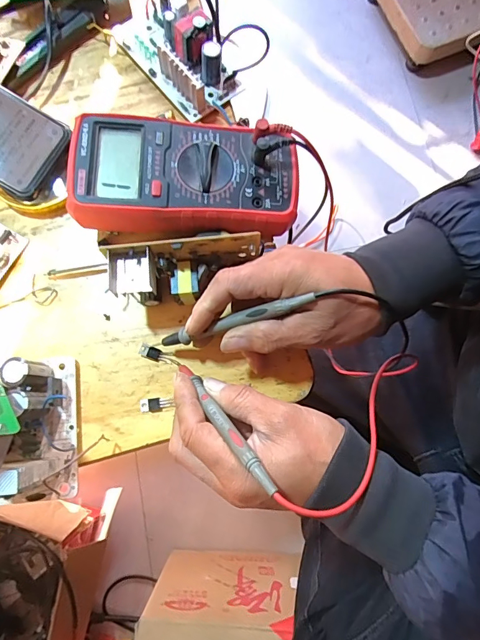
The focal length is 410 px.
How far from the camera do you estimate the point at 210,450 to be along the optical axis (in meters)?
0.261

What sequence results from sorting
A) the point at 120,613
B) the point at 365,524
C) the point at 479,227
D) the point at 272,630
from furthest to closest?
the point at 120,613 > the point at 272,630 > the point at 479,227 > the point at 365,524

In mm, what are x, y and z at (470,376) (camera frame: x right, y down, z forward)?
(236, 58, 416)

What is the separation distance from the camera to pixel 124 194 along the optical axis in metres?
0.316

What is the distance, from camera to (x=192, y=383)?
0.970 ft

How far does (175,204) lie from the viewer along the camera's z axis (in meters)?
0.317

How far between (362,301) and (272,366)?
9.6 cm

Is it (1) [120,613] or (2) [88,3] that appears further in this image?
(1) [120,613]

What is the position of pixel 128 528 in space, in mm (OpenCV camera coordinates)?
(-225, 421, 818)

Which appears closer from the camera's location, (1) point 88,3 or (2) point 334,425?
(2) point 334,425

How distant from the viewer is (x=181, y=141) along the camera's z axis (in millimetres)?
329

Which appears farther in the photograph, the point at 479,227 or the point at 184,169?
the point at 184,169

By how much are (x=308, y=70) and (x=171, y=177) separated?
87.3cm

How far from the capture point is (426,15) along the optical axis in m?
0.941

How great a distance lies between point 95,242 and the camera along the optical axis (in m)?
0.356

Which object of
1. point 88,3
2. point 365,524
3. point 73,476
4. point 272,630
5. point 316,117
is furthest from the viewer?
point 316,117

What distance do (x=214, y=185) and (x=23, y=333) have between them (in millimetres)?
202

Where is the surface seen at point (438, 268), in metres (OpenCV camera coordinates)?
(0.141, -0.037, 0.289)

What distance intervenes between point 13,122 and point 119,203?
136mm

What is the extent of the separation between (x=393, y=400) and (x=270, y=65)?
865mm

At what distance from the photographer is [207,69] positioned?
0.369 metres

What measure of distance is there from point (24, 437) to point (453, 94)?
1.231 metres

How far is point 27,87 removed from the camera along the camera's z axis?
1.270ft
